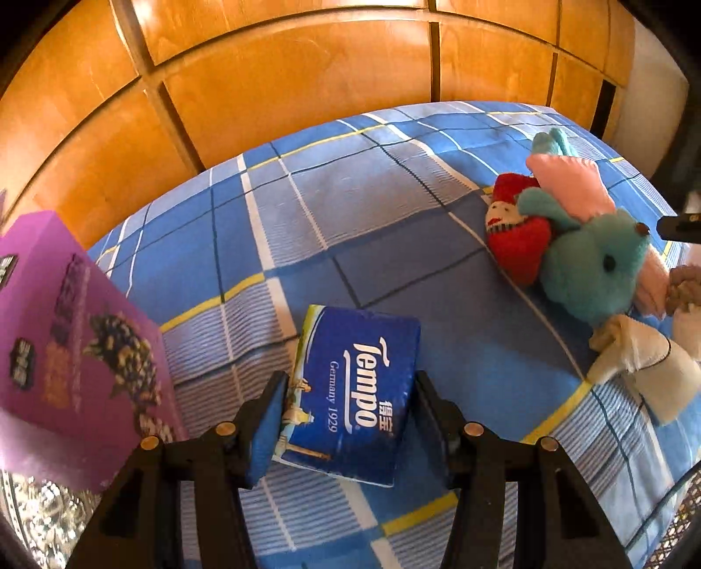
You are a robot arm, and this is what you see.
**If you measured from the camera, would the blue plaid bedsheet @ (350, 218) or the tissue pack @ (350, 394) be closer?**
Should be the tissue pack.

**From the tissue pack @ (350, 394), how far is the red knitted doll @ (517, 236)? Roughly is fine.**
~12 cm

**I'd like the distance from the camera to the red knitted doll @ (517, 236). Roughly is fine.**
About 12 cm from the camera.

**How far does the spot at (311, 528) lie from the point of view of this shot? Roughly is fine.**
About 9 cm.

**What's the depth of the spot at (563, 360) in this frame? Roughly is fine.**
Roughly 11 cm.

**Tell me the distance from the viewpoint to the spot at (380, 520). Roughly is fine.**
9 cm from the camera.

**Distance from camera: which is greater, the spot at (448, 521) or the spot at (144, 191)?**
The spot at (144, 191) is the farther one.

